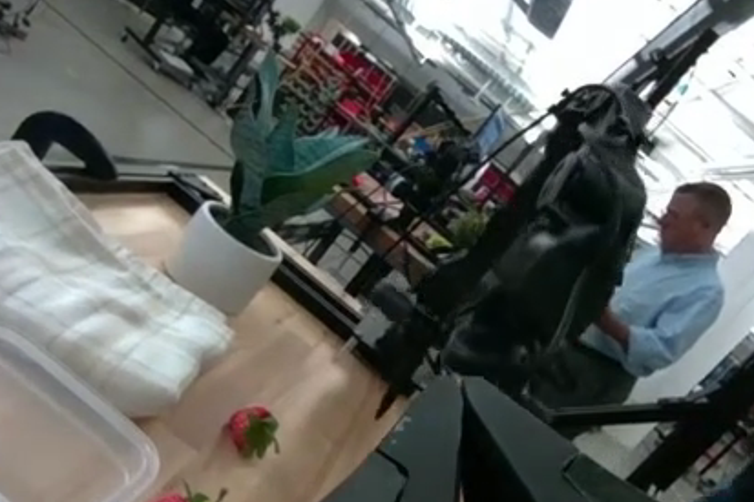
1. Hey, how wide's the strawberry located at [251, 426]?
My estimate is 3.4 cm.
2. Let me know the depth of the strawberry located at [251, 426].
Depth: 44.1 cm.
